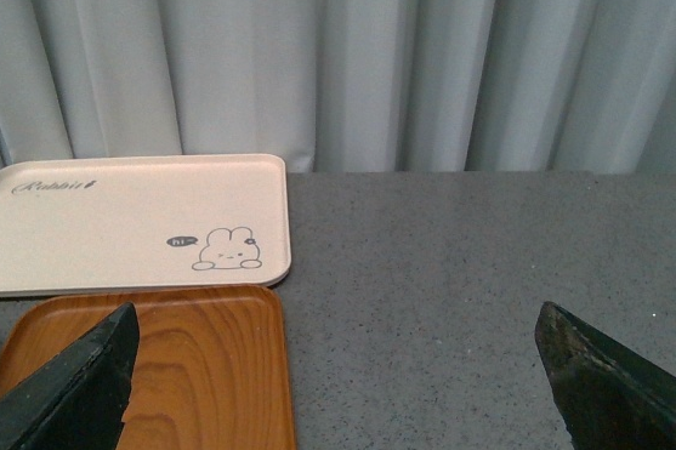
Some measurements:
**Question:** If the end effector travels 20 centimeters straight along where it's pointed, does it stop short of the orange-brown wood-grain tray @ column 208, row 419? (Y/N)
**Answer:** N

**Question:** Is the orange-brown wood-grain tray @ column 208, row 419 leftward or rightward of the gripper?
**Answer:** left

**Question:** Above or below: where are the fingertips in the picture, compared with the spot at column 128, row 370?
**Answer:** above

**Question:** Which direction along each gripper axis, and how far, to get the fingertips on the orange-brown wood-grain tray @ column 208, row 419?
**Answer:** 6.4 centimeters left / 22.2 centimeters down / 13.6 centimeters forward

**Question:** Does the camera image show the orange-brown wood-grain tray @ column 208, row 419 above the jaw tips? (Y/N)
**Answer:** N

